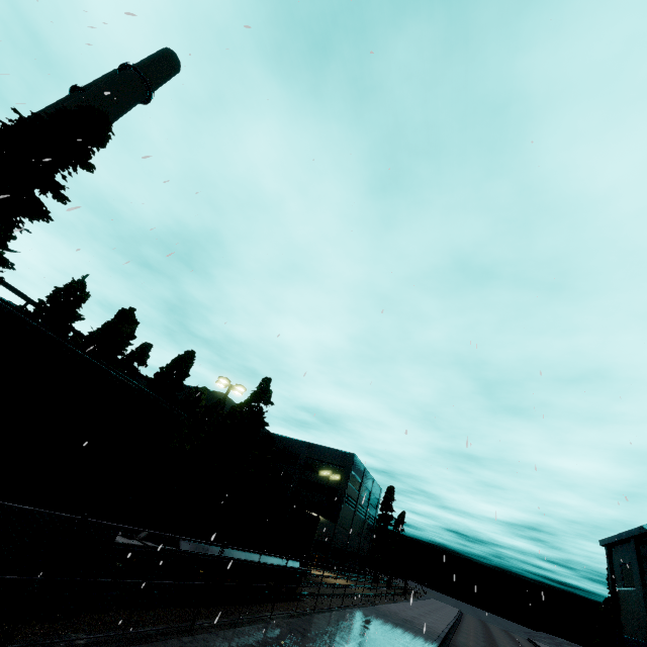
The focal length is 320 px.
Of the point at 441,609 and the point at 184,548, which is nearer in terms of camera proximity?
the point at 184,548

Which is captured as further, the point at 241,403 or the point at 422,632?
the point at 241,403

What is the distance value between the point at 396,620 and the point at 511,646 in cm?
2727

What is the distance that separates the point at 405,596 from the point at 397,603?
873 centimetres

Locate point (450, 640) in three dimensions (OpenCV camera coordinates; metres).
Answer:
(10.04, 25.07, 25.59)

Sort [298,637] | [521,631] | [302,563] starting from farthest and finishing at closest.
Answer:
[521,631]
[302,563]
[298,637]

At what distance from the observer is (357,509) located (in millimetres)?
54312

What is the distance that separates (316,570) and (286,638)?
29.0 metres

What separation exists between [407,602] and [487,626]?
24871mm

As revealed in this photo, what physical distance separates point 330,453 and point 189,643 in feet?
152

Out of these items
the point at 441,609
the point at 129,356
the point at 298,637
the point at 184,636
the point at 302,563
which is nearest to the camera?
the point at 184,636

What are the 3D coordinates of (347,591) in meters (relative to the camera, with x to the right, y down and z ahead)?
(2.10, 23.67, 28.53)

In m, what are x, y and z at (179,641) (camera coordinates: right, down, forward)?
(-3.66, 8.08, 8.22)

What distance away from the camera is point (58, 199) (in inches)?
656

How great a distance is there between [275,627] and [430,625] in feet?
79.2

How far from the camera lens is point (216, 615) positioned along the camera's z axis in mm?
11328

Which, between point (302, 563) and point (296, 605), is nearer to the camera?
point (296, 605)

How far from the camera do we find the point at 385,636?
57.3ft

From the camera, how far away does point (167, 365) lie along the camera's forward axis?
35344 millimetres

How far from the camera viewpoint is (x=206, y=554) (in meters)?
11.4

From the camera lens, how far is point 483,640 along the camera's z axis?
34.1 meters

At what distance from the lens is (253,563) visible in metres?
13.9

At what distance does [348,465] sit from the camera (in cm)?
5044
